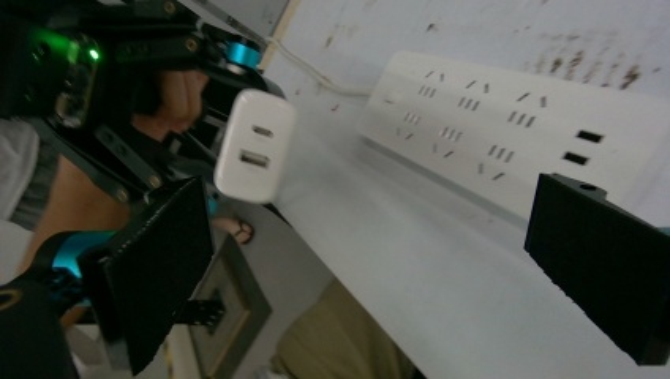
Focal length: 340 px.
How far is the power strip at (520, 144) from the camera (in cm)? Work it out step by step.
Actual size ~ 20.8 cm
Endpoints: (362, 116), (658, 170)
Size in pixels = sqrt((658 - 362)**2 + (170 - 116)**2) = 301 px
Depth = focal length * actual size / size in pixels = 340 * 20.8 / 301 = 23.5 cm
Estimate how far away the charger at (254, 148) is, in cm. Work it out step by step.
Actual size ~ 4.5 cm
Endpoints: (240, 200), (269, 93)
Size in pixels = sqrt((269 - 240)**2 + (200 - 93)**2) = 111 px
Depth = focal length * actual size / size in pixels = 340 * 4.5 / 111 = 13.8 cm
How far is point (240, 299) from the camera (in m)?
1.644
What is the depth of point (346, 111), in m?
0.387
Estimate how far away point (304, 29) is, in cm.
51.6
